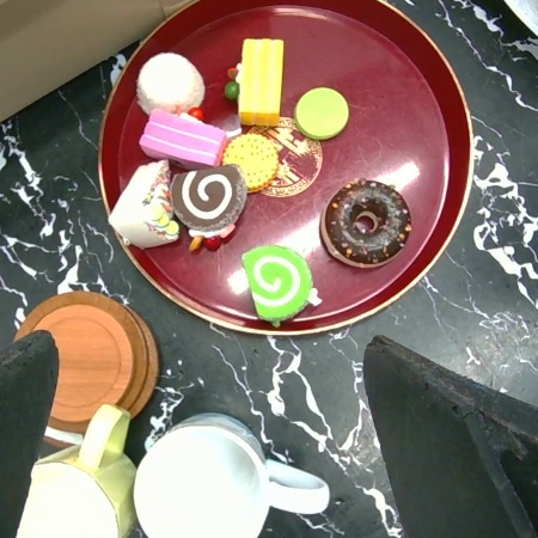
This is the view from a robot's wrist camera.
The white mug near (x=209, y=485) is at a depth of 34 cm.
The real-world width of the chocolate donut near (x=365, y=245) is close to 7 cm.
The direct distance between the white mug near (x=209, y=485) and the chocolate donut near (x=365, y=245) works out to 21 cm.
